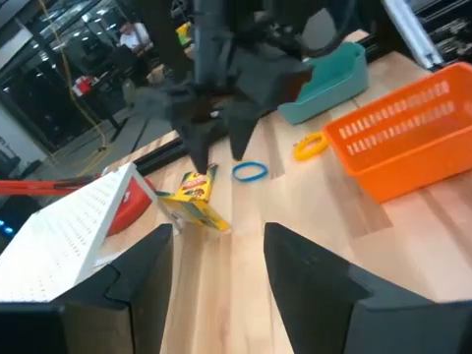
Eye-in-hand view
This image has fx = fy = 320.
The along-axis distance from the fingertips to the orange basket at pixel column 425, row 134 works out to 264 millimetres.
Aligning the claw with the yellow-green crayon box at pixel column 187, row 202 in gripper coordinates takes 19 millimetres left and 115 millimetres down.
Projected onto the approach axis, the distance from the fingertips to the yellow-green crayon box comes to 289 millimetres.
